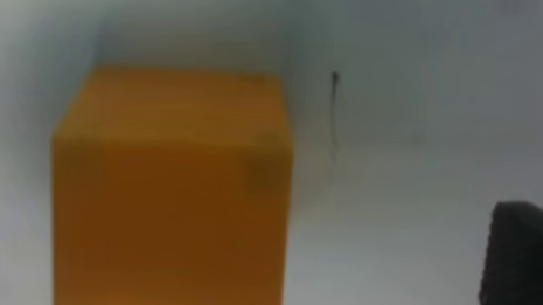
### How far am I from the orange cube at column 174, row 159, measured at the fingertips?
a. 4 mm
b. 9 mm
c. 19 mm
c. 19 mm

